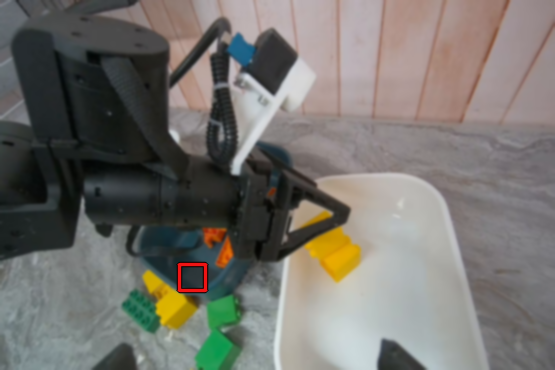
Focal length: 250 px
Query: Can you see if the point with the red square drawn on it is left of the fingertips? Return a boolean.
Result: True
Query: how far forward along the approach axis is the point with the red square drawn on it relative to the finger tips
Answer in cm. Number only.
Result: 23.8
